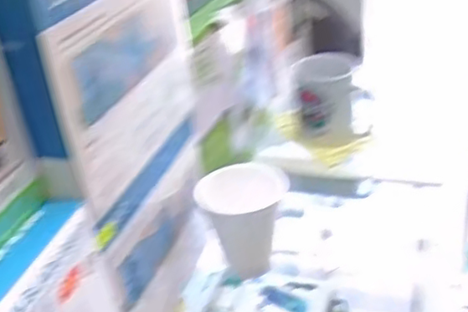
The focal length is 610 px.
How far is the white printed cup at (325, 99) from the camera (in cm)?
78.2
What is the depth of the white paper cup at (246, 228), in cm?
58.0
